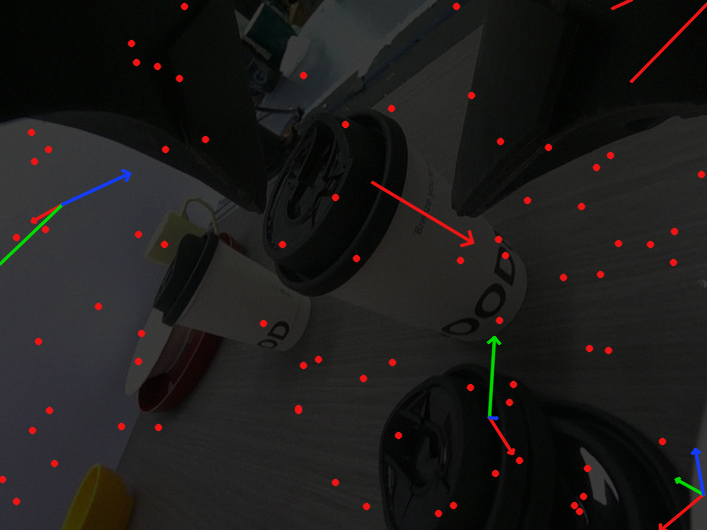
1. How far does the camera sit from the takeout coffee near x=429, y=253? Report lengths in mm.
185mm
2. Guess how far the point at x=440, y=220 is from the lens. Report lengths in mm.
185mm
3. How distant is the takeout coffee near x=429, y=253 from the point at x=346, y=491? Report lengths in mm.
176mm
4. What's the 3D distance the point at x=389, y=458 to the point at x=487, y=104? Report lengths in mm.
165mm
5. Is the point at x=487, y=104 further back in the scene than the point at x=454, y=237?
nope
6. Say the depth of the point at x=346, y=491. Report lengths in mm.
272mm
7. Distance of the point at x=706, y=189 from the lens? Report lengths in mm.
181mm
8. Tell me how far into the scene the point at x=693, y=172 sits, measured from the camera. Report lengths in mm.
188mm
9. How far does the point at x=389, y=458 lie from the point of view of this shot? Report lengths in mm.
205mm
